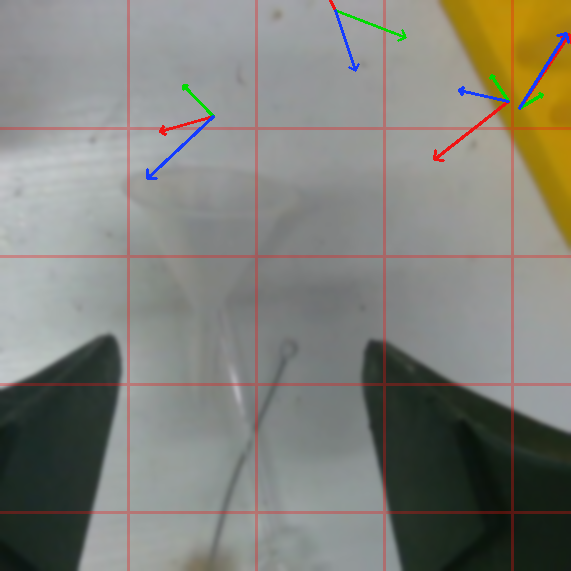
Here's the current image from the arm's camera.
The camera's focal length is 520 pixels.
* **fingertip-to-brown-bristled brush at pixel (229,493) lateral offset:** 0.3 in left
